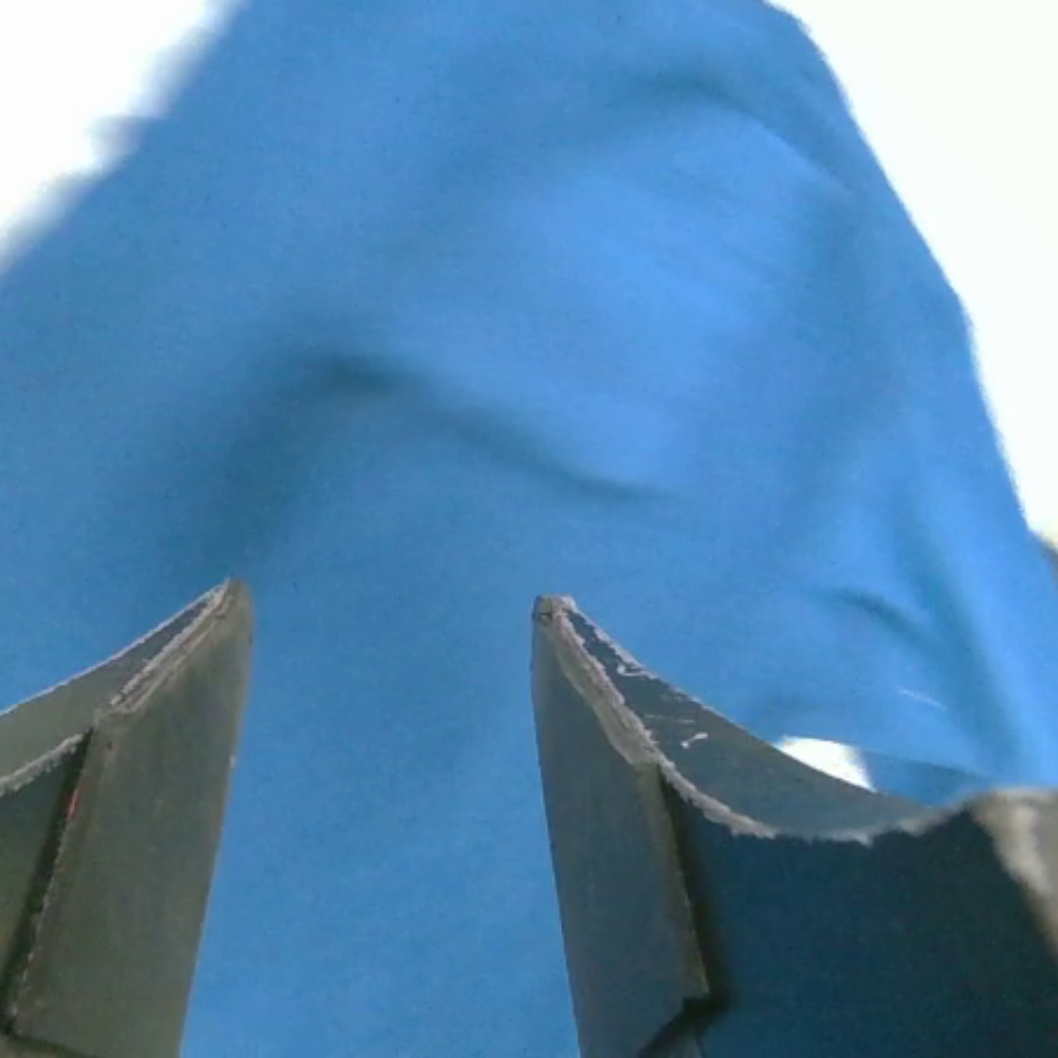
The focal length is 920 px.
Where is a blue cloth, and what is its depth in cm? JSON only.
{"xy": [509, 278], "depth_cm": 32.1}
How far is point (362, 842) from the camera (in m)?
0.285
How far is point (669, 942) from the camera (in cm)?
6.6
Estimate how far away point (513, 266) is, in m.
0.322
